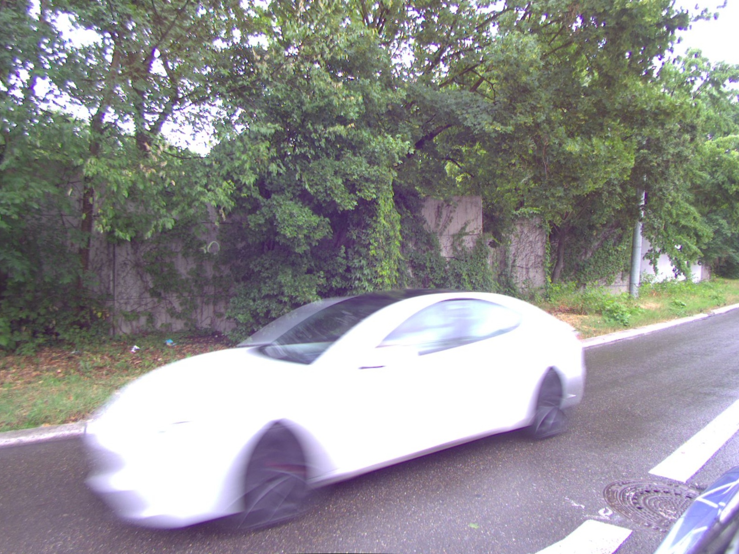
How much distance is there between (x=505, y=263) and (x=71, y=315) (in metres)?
12.7

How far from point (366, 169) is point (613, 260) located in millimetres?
16116

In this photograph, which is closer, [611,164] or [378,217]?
[378,217]

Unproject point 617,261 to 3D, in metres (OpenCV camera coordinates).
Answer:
(10.27, -0.61, 19.71)

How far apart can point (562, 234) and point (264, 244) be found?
13.4m

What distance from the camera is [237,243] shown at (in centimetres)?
968

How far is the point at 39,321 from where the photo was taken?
23.5ft

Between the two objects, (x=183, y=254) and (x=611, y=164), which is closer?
(x=183, y=254)

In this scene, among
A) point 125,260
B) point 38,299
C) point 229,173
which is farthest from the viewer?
point 125,260

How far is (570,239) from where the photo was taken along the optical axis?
64.3ft

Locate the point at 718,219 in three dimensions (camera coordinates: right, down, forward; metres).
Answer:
(22.25, -3.58, 30.57)

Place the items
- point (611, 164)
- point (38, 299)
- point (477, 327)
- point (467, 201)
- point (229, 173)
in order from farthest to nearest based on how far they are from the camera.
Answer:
point (467, 201)
point (611, 164)
point (38, 299)
point (229, 173)
point (477, 327)

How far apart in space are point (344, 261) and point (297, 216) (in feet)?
5.30

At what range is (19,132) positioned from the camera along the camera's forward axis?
455 cm

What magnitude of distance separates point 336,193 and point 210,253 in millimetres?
3967

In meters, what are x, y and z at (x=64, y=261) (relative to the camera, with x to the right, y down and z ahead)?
(-4.66, -0.23, 6.75)

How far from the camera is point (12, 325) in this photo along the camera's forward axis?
763 centimetres

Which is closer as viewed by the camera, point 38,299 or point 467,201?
point 38,299

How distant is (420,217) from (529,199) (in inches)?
103

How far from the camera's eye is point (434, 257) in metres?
11.6

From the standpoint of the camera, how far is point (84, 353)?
6.79 metres

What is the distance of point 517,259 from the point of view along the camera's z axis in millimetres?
15892

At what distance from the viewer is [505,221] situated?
13.9m
